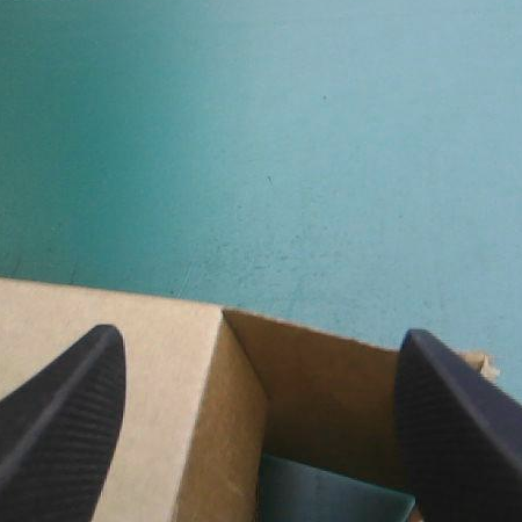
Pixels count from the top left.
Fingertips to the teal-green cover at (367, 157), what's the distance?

approx. 0.354 m

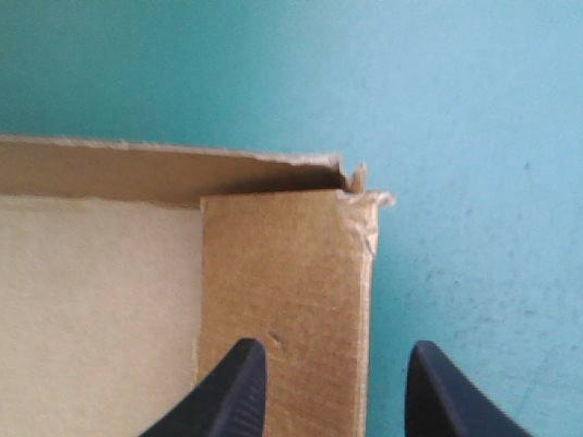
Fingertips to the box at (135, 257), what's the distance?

approx. 0.186 m

